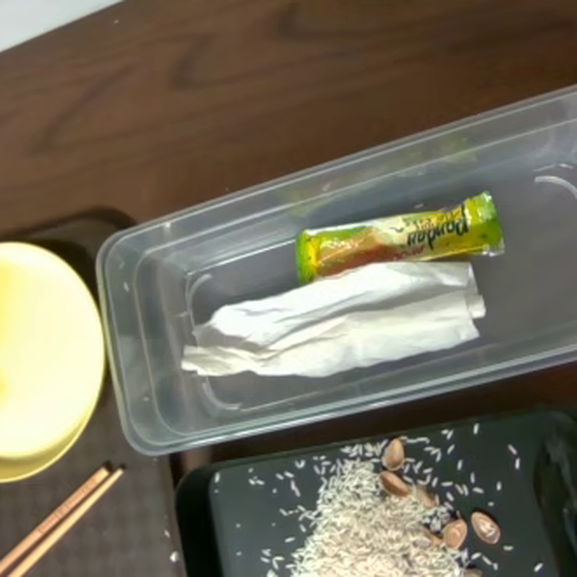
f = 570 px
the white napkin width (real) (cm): 6.2
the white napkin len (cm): 19.6
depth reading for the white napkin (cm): 35.8
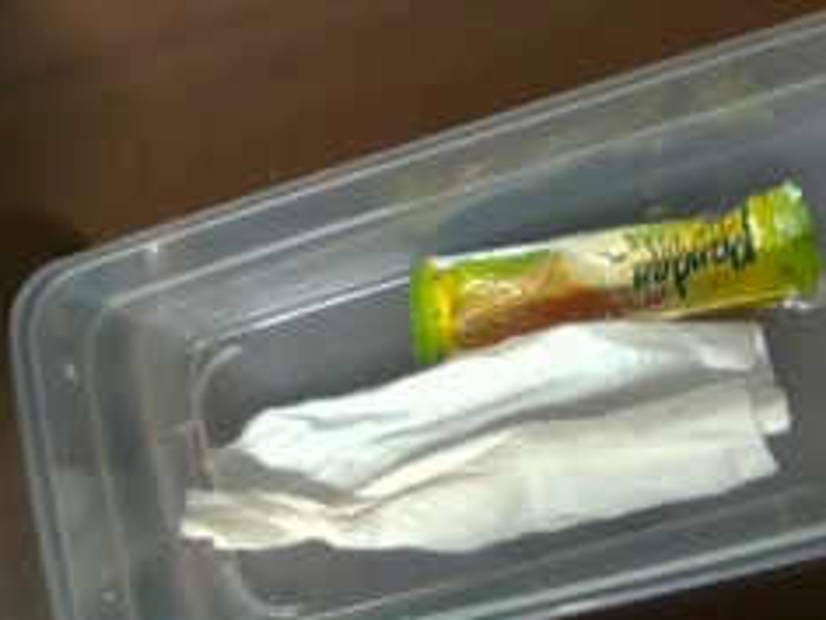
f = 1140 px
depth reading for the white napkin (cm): 35.8
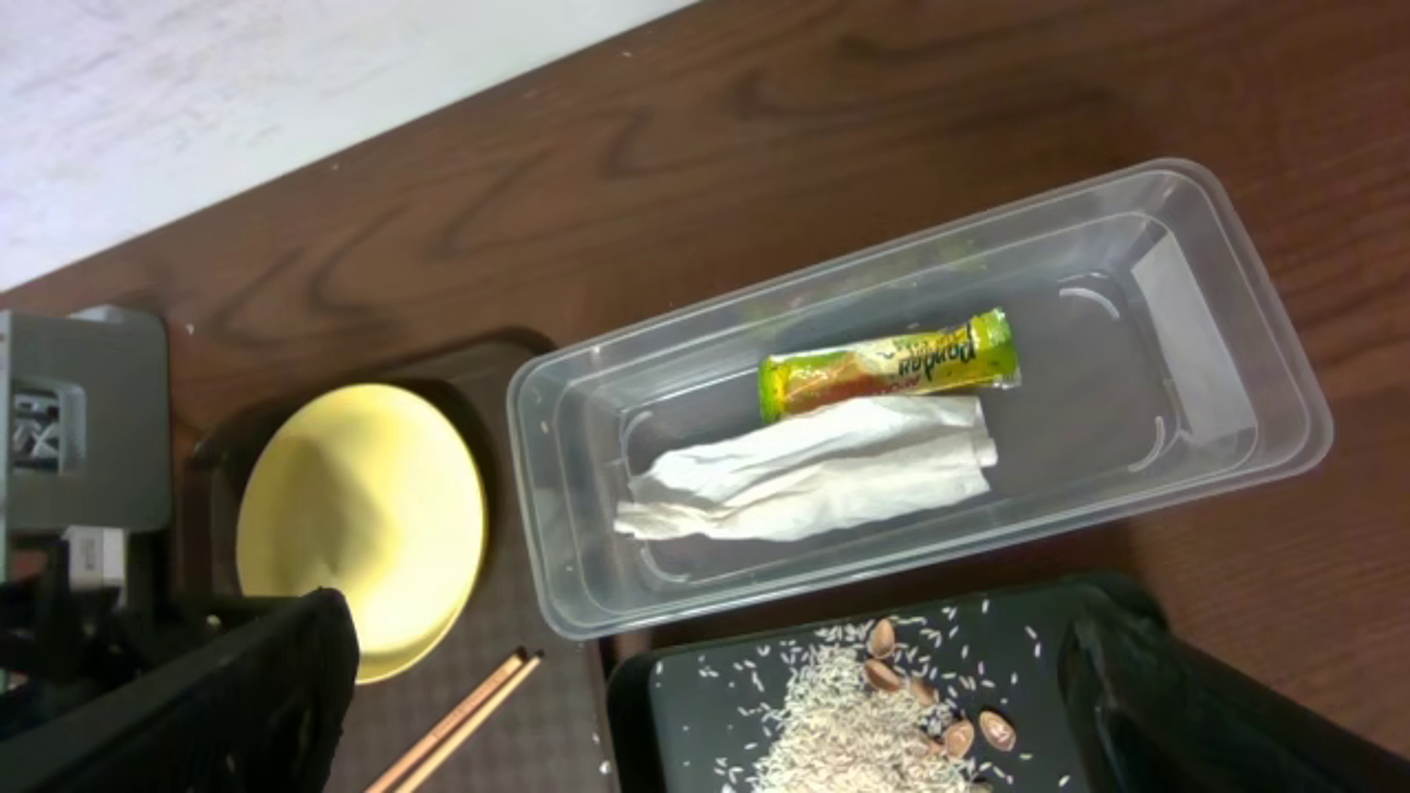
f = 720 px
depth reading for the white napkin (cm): 35.8
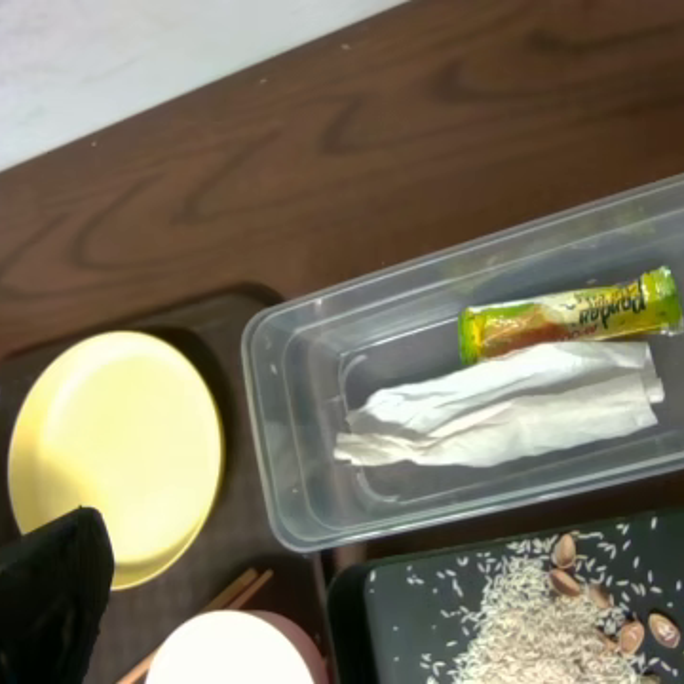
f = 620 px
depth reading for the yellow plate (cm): 47.2
